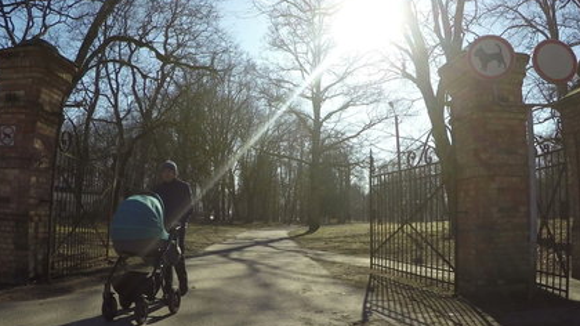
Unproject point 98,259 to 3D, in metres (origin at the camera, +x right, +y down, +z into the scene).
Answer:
(-3.89, 1.95, 10.18)

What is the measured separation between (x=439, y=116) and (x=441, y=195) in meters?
4.19

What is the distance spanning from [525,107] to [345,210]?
56717mm

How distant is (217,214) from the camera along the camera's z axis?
51.7 m

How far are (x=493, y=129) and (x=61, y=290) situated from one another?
6317 mm

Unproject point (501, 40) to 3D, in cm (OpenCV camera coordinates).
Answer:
(265, -153, 643)

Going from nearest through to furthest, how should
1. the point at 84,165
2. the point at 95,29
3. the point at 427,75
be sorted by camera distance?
the point at 84,165, the point at 427,75, the point at 95,29

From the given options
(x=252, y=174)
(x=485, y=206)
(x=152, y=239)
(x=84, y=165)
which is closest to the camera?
(x=152, y=239)

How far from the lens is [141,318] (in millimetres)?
5167

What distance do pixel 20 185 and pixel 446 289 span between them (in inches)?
253

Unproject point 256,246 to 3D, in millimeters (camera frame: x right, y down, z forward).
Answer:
(-1161, 2861, 17223)

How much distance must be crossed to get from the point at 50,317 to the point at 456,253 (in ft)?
17.1

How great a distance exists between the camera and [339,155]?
1473 inches

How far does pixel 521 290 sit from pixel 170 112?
2221 centimetres

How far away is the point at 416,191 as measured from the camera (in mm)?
8973

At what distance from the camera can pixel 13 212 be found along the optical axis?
23.5ft

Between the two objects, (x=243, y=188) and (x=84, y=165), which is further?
(x=243, y=188)

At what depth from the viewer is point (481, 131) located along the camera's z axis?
22.6 ft

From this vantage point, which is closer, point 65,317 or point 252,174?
point 65,317

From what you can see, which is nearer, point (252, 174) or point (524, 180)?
point (524, 180)

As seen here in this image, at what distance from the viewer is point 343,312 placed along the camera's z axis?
619 centimetres

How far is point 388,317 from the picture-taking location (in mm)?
5969

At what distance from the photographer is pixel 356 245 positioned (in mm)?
17581
